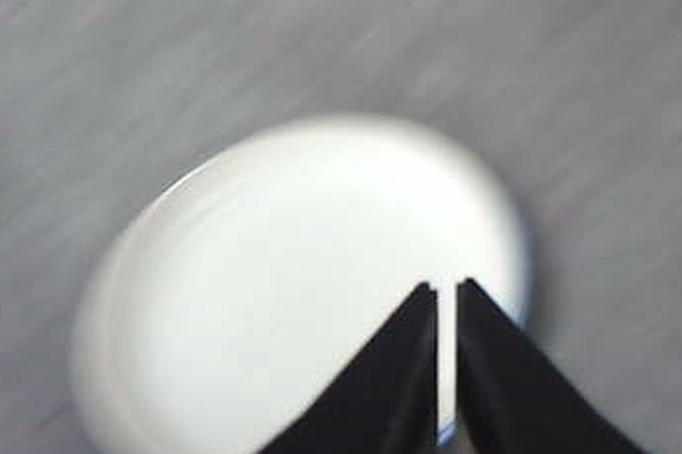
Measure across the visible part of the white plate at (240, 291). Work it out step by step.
Actual size ≈ 24.1 cm
Edges: (72, 357), (520, 237)
Size in pixels = √((520 - 72)² + (357 - 237)²) = 464 px
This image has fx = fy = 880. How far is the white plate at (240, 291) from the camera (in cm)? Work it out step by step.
Depth = focal length × actual size / size in pixels = 880 × 24.1 / 464 = 45.7 cm
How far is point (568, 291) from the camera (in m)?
0.442
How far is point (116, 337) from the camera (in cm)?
43.8
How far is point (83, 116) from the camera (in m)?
0.594
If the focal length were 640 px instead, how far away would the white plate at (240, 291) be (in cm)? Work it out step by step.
Depth = focal length × actual size / size in pixels = 640 × 24.1 / 464 = 33.2 cm
